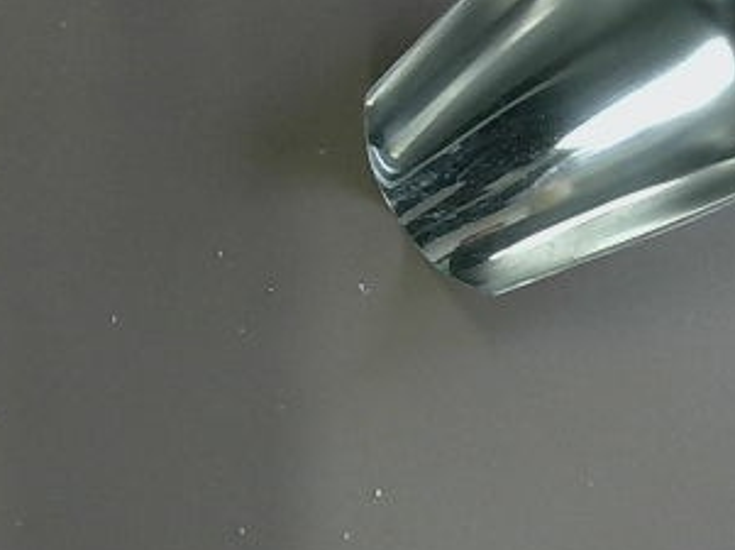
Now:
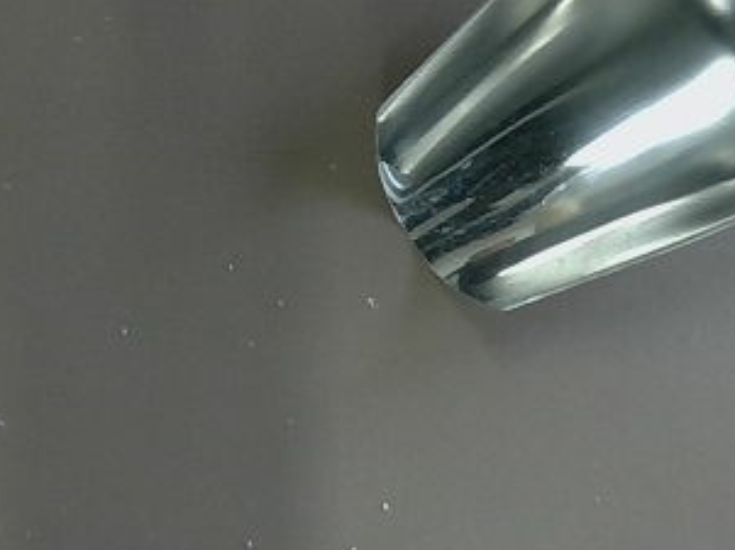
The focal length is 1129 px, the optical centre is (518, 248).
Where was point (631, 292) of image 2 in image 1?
[623, 275]
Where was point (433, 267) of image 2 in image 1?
[424, 252]
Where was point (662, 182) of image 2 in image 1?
[654, 164]
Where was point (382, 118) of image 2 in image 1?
[371, 102]
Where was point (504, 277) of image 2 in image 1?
[495, 261]
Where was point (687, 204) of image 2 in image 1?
[679, 185]
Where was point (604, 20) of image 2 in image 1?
[594, 1]
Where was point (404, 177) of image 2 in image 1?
[393, 161]
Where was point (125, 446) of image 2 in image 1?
[116, 433]
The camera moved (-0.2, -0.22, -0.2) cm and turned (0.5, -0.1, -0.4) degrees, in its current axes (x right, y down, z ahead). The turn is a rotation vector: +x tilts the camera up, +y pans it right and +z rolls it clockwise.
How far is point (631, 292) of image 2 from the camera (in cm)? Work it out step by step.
Same point in image 1: (623, 275)
Lens distortion: small
With the camera's turn undone = (623, 275) rotated by (-0.5, 0.1, 0.4) degrees = (625, 286)
Shift in x = 625 - 631 = -6 px, too small to triangulate
Depth by eye ≈ 35.2 cm
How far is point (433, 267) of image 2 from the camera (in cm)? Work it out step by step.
Same point in image 1: (424, 252)
Lens distortion: small
With the camera's turn undone = (424, 252) rotated by (-0.5, 0.1, 0.4) degrees = (426, 261)
Shift in x = 426 - 433 = -7 px, too small to triangulate
Depth by eye ≈ 34.4 cm
